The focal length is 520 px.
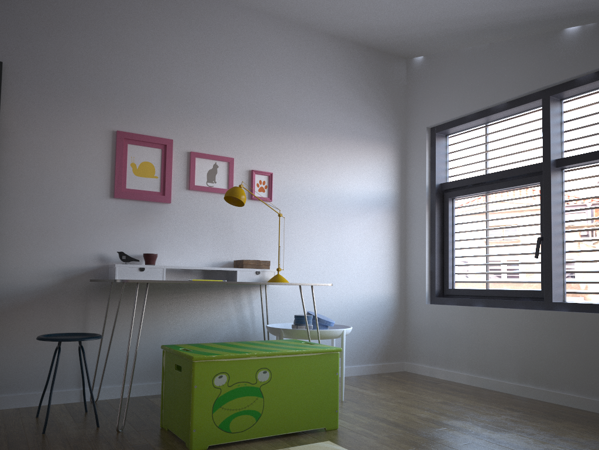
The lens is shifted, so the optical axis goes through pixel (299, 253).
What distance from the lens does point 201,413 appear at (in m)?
2.29

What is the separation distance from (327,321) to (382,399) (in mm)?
622

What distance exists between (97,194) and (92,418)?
1.37 meters

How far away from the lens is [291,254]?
4035 millimetres

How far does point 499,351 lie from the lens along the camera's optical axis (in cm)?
376

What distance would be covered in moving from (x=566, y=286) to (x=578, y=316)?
32 cm

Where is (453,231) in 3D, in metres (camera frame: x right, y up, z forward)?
(1.31, 0.19, 4.42)

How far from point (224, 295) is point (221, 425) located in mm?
1477

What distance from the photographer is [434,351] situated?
14.1ft

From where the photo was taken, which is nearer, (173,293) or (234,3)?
(173,293)

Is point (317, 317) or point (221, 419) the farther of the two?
point (317, 317)

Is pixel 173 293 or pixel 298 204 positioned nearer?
pixel 173 293

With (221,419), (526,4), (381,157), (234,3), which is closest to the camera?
(221,419)

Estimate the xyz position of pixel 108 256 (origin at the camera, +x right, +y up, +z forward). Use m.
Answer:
(-1.23, -0.02, 3.32)

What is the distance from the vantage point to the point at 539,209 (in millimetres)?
3740

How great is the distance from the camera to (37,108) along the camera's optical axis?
3.15 m

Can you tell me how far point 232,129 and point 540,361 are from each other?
2694mm

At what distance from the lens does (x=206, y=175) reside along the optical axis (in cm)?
368

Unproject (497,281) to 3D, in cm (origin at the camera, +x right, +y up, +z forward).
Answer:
(153, -22, 401)

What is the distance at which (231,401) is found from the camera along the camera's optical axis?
237 centimetres

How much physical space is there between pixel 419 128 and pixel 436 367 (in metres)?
2.07

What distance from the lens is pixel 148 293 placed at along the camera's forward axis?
3.45m

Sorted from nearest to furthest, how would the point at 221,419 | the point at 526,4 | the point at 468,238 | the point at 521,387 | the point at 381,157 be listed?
the point at 221,419 < the point at 526,4 < the point at 521,387 < the point at 468,238 < the point at 381,157
